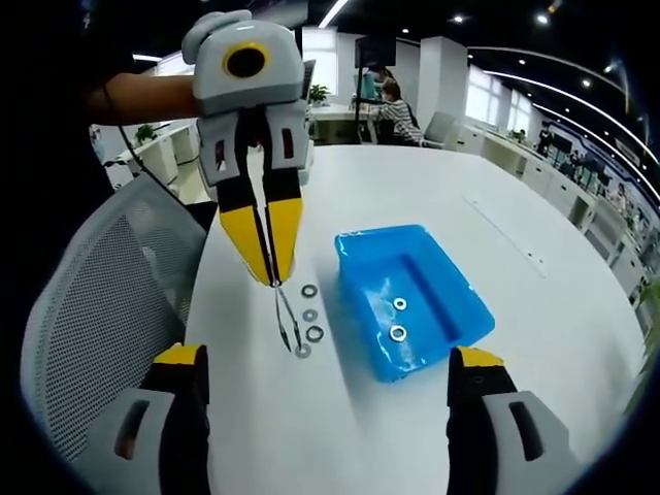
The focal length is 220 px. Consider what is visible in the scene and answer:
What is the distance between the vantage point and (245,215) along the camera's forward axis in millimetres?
117

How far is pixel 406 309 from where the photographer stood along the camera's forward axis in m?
0.23

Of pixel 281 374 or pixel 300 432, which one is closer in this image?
pixel 300 432

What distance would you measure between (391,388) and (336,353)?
65 mm

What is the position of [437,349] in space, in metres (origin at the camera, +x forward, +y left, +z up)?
(0.195, -0.112, -0.103)

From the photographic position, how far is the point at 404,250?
290 mm

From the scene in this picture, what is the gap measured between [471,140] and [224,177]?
11.246 feet

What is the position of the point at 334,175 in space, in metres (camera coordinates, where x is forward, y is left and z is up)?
(0.525, -0.007, 0.191)

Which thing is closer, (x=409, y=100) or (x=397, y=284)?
(x=397, y=284)

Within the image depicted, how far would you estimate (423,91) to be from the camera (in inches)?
113.26

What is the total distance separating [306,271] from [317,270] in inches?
0.53

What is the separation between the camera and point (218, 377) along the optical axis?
16.8 cm

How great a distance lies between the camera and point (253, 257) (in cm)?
11.7

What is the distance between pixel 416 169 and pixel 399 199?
0.774 feet

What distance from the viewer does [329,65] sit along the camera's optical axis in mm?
2908

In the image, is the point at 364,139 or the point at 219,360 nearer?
the point at 219,360

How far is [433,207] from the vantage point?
1.379 feet

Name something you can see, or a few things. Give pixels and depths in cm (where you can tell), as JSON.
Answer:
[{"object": "table washers", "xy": [309, 315], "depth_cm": 23.2}, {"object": "lowest washer", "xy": [302, 351], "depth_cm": 20.0}, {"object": "mesh office chair", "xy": [98, 309]}]
